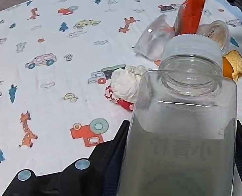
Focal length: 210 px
Along the camera's viewing axis, how much farther is the orange wrapper at column 191, row 12 than the spot at column 221, row 110?
(a) 73 millimetres
(b) 39 millimetres
(c) 139 millimetres
(d) 20 millimetres
Answer: c
Find the depth of the patterned tablecloth at column 45, row 85.
(a) 805 millimetres
(b) 285 millimetres
(c) 1354 millimetres
(d) 479 millimetres
Answer: b
Determine the distance from the crumpled paper ball at column 125, row 83 to the patterned tablecloth at column 45, row 85.
(a) 72 millimetres
(b) 138 millimetres
Answer: b
Checking: how far is the crumpled paper ball at column 125, row 83 from my camera right now?
(a) 893 millimetres
(b) 431 millimetres
(c) 208 millimetres
Answer: c
In the actual world, the orange wrapper at column 191, row 12 is how far from the spot at column 123, row 148?
(a) 428 millimetres
(b) 203 millimetres
(c) 96 millimetres
Answer: b
What's the camera's distance to the spot at column 110, row 111?
(a) 153 millimetres
(b) 252 millimetres
Answer: b
